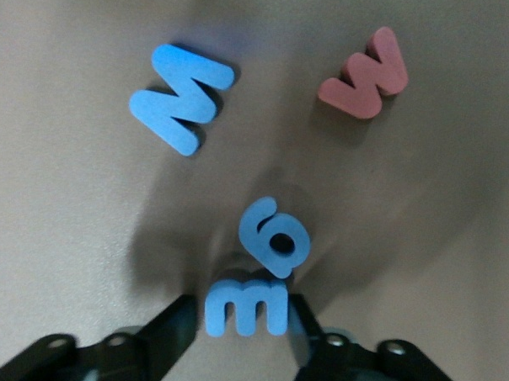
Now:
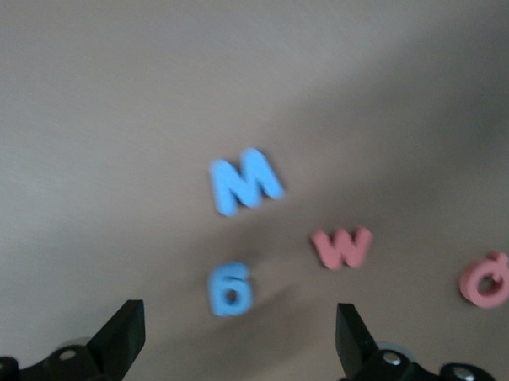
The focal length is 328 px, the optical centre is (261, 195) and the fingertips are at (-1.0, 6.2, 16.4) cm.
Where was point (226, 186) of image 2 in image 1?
[164, 119]
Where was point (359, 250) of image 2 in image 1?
[390, 62]
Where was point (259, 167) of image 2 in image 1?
[180, 62]
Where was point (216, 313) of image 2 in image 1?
[278, 277]
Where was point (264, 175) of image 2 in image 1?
[194, 67]
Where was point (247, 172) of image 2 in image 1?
[172, 82]
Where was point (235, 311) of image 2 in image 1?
[297, 262]
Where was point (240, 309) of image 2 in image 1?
[300, 256]
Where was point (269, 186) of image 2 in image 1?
[210, 75]
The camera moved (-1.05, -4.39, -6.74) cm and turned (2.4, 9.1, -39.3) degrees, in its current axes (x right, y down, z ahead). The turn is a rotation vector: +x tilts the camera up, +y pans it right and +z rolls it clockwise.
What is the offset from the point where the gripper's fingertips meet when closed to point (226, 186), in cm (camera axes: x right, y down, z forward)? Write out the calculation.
Same point in image 1: (164, 119)
Lens distortion: small
Corrected for the turn = (164, 119) rotated by (-2.4, -9.1, 39.3) degrees = (180, 66)
Shift in y = 66 − 186 = -120 px
Pixels from centre = 66 − 195 = -129 px
Depth = (focal length × move down − pixels from centre × move ahead) ÷ shift = (328 × (-4.39) − (-129) × (-6.74)) ÷ (-120) = (-1439.92 − 869.46) ÷ (-120) = -2309.38 ÷ (-120) = 19.2 cm
Right of the camera = (x − centre x) × depth ÷ focal length = (226 − 261) × 19.2 ÷ 328 = -2.0 cm
Down from the camera = (y − centre y) × depth ÷ focal length = (186 − 195) × 19.2 ÷ 328 = -0.5 cm
Offset = (right, down, depth) − fingertips = (-2.0, -0.5, 19.2) − (-1.0, 6.2, 16.4) = (-1.0, -6.7, 2.8) cm
If I closed now, would that point be between the fingertips? no
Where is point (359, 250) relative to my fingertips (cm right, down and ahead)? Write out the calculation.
Same point in image 1: (390, 62)
Lens distortion: small
Corrected for the turn = (390, 62) rotated by (-2.4, -9.1, 39.3) degrees = (381, 171)
Shift in y = 171 − 250 = -79 px
Pixels from centre = 171 − 195 = -24 px
Depth = (focal length × move down − pixels from centre × move ahead) ÷ shift = (328 × (-4.39) − (-24) × (-6.74)) ÷ (-79) = (-1439.92 − 161.76) ÷ (-79) = -1601.68 ÷ (-79) = 20.3 cm
Right of the camera = (x − centre x) × depth ÷ focal length = (359 − 261) × 20.3 ÷ 328 = 6.1 cm
Down from the camera = (y − centre y) × depth ÷ focal length = (250 − 195) × 20.3 ÷ 328 = 3.4 cm
Offset = (right, down, depth) − fingertips = (6.1, 3.4, 20.3) − (-1.0, 6.2, 16.4) = (7.1, -2.8, 3.9) cm
If I closed now, would that point be between the fingertips? no
